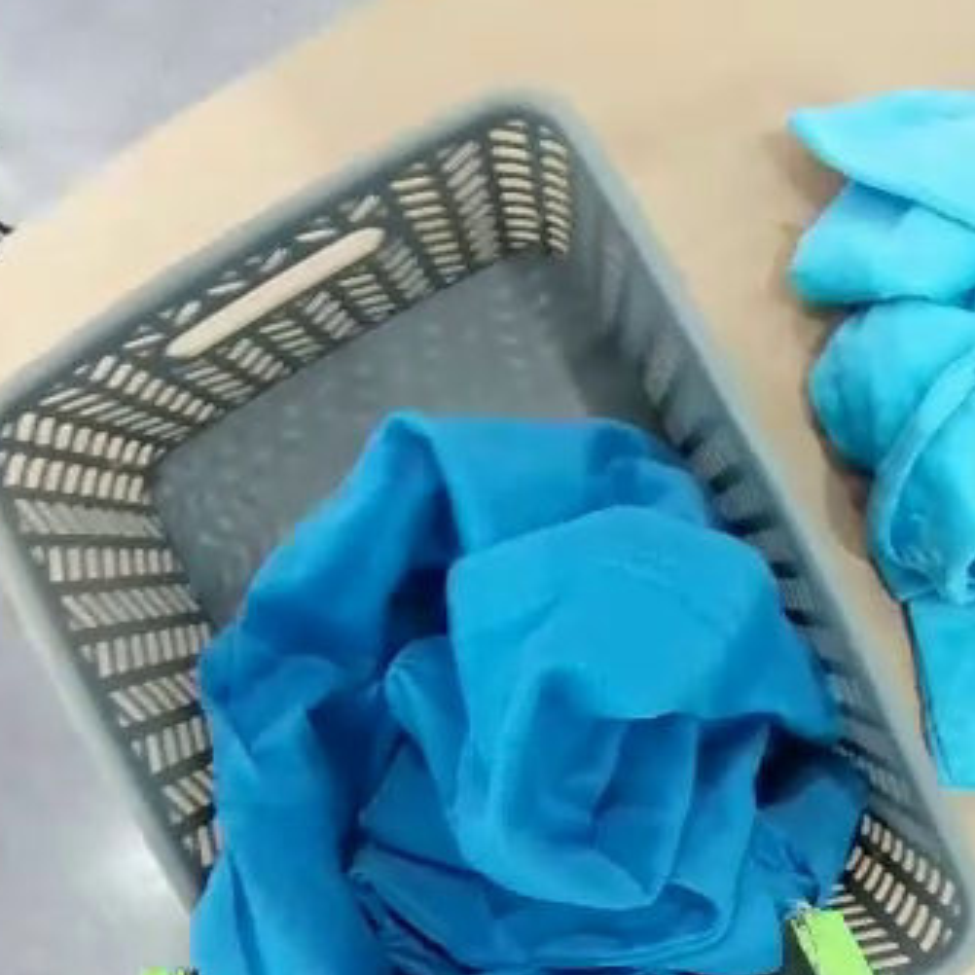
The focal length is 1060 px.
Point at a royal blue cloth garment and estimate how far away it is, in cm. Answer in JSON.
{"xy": [518, 786], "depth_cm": 26.2}
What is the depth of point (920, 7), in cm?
38.6
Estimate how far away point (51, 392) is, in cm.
31.5
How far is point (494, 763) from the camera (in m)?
0.262
